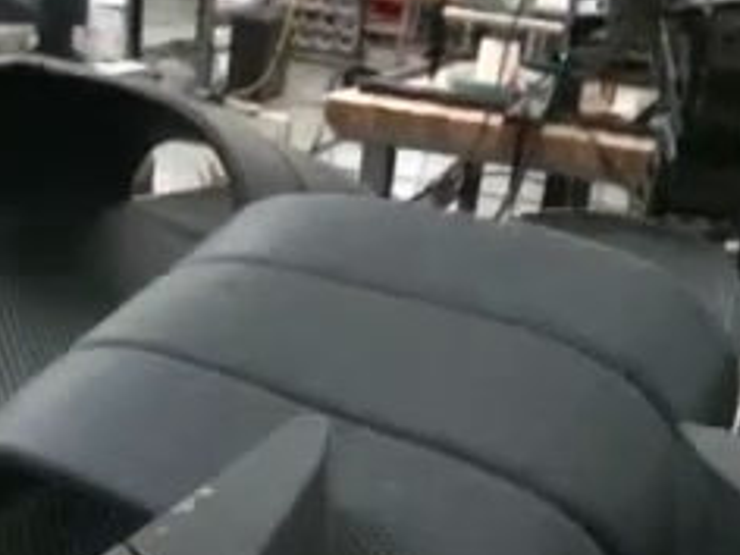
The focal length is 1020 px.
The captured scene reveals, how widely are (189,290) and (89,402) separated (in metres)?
0.029

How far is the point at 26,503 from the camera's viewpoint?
13.8cm

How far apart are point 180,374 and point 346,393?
0.91 inches

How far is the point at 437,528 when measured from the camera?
12.0 cm

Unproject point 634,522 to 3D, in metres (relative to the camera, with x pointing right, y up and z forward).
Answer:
(0.035, -0.032, 0.131)

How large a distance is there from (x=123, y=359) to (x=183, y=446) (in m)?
0.022

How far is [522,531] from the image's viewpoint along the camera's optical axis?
0.122 metres

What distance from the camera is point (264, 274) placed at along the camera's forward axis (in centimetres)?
16.3

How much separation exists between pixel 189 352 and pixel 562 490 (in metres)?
0.055

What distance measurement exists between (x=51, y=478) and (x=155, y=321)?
0.032 m

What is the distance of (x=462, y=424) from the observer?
13.5cm

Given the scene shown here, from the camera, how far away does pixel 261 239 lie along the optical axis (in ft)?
0.563

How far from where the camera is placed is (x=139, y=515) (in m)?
0.121

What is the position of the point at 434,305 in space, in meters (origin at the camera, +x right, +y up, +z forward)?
(0.010, -0.004, 0.156)

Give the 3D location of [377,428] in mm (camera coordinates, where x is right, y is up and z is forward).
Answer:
(1, -20, 133)

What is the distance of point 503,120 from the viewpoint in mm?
1848

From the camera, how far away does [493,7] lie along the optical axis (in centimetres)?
259.1
